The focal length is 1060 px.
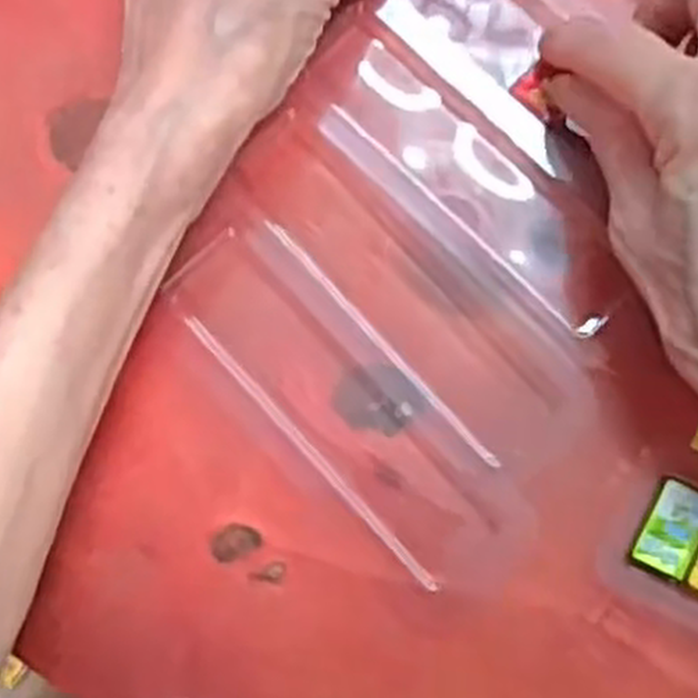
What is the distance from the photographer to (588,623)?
31.3 centimetres

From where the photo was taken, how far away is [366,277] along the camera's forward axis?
1.086 feet

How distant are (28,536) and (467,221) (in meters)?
0.162

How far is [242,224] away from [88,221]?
7.2 cm

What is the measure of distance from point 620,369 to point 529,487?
4.5 centimetres

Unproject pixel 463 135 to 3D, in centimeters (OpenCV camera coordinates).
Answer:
(3.5, -6.6, 33.6)

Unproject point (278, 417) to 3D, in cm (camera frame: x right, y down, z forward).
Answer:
(-2.2, 2.1, 32.5)

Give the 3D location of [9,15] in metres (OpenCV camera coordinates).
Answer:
(-0.109, -0.107, 0.346)

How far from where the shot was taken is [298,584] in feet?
1.041

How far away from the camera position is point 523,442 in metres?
0.320

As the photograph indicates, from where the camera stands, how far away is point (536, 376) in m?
0.322

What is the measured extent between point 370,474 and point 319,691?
0.219 ft

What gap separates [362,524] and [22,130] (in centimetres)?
16.4

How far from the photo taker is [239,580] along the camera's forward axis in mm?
319

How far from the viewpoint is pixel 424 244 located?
1.091 ft

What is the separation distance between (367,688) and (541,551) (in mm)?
66

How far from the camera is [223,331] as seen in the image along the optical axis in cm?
32.9

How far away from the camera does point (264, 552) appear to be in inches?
12.57
